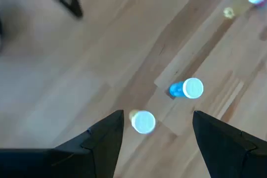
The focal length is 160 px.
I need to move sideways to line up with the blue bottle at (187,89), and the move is 4.1 cm right.
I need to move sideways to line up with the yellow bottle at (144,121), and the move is 1.4 cm left.
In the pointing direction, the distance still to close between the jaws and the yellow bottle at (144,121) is 7.0 cm.
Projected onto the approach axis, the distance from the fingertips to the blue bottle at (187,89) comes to 9.8 cm.
